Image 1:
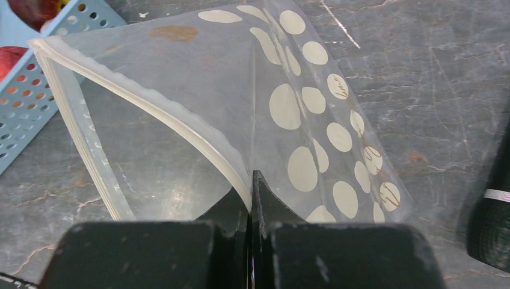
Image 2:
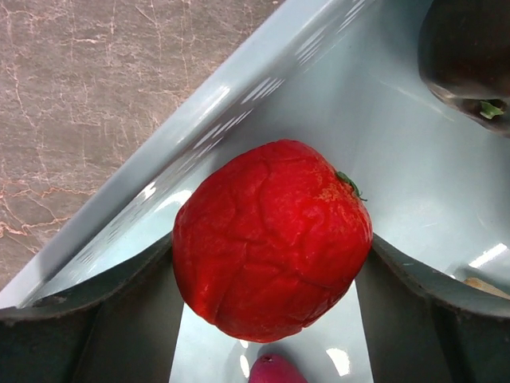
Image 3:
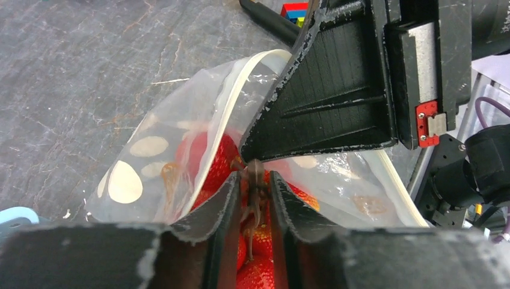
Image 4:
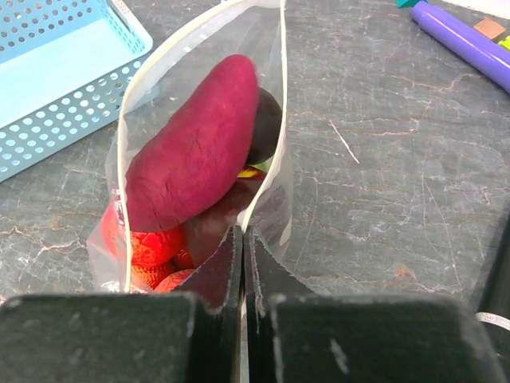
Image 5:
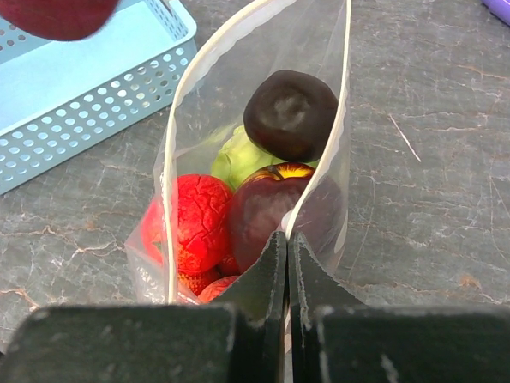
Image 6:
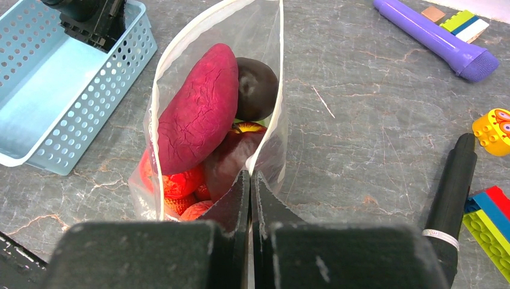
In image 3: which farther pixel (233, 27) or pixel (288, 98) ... pixel (233, 27)
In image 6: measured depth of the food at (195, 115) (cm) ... 18
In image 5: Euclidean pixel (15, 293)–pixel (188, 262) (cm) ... 25
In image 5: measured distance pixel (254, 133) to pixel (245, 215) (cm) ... 5
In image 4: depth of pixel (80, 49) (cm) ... 49
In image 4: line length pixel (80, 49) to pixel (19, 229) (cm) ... 27
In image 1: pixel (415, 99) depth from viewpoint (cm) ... 28
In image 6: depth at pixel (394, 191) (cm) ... 36
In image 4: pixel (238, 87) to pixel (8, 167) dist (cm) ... 33
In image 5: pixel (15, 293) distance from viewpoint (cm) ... 39
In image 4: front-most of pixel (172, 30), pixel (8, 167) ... pixel (8, 167)
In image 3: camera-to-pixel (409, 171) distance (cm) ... 41
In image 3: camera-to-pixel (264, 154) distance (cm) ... 14
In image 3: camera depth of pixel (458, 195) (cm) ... 36
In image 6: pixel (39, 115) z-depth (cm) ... 42
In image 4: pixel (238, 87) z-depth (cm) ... 20
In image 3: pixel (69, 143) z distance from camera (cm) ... 34
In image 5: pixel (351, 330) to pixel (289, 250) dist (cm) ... 9
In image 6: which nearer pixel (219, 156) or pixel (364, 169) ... pixel (219, 156)
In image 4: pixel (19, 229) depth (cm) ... 38
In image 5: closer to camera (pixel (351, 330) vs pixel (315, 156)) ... pixel (351, 330)
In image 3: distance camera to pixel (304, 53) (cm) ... 11
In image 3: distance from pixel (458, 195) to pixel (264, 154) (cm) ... 36
